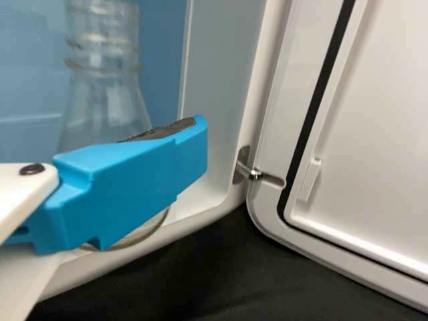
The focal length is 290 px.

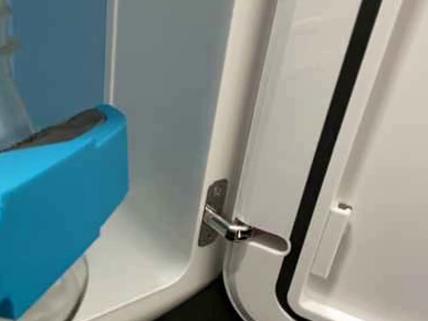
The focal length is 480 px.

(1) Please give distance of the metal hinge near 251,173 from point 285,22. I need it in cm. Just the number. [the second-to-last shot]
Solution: 10.6
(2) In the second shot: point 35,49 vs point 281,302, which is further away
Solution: point 35,49
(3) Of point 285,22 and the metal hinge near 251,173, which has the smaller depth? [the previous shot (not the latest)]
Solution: point 285,22
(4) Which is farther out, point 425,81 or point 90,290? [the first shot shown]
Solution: point 90,290
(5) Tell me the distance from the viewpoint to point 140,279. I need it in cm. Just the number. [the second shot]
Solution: 22.2
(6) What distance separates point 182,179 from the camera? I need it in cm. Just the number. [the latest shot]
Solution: 22.1
